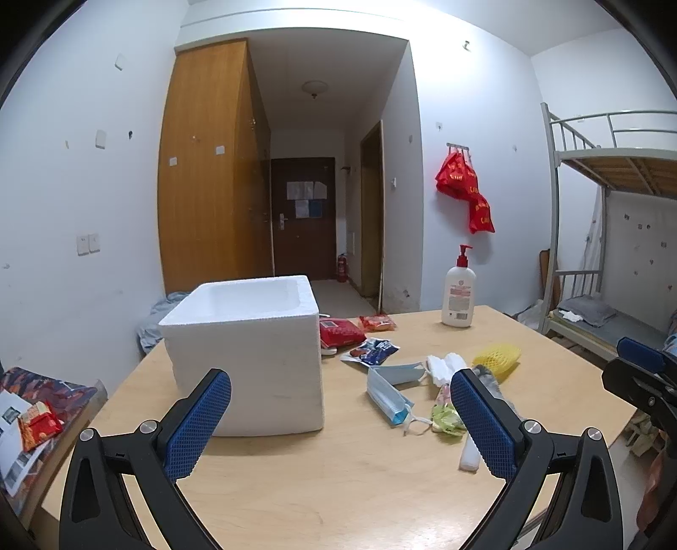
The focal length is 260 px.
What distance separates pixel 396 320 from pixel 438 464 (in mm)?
438

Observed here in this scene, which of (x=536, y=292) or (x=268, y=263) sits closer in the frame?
(x=536, y=292)

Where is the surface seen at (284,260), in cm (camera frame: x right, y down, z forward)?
(-90.7, -55.0, 415.2)

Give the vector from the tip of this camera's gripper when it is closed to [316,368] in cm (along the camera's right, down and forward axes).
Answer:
(-2.5, 4.5, 14.1)

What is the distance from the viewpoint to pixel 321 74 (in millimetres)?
1925

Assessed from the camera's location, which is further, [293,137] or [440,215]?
[293,137]

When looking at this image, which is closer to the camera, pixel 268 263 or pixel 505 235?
pixel 505 235

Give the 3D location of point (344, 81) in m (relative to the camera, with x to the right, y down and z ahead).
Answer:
(0.049, -2.262, 2.080)

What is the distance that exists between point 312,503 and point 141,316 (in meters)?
1.577

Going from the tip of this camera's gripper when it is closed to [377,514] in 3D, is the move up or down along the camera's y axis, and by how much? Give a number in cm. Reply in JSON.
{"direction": "down", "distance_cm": 17.1}

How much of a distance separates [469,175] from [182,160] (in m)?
1.984

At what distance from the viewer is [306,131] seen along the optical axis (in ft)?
11.922

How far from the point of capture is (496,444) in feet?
0.206

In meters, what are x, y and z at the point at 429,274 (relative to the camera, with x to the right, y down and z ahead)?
(0.631, -0.143, 1.766)

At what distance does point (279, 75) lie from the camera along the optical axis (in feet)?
6.199

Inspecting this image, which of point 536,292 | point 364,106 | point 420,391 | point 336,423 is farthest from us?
point 364,106

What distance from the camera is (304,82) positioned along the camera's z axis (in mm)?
2075

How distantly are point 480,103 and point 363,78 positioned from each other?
1255 millimetres

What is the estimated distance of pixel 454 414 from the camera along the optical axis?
0.276 meters

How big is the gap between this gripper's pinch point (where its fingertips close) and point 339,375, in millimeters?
308

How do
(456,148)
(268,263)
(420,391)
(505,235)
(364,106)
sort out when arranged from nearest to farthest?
(420,391) < (456,148) < (505,235) < (364,106) < (268,263)

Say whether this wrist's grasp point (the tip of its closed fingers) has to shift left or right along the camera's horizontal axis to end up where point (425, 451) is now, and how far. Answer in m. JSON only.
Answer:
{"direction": "right", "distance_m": 0.100}

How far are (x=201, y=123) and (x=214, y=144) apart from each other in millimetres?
217

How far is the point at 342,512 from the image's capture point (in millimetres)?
182

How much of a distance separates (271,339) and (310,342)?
4.1 cm

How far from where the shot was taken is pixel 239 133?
150.7 centimetres

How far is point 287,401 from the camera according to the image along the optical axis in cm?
28.0
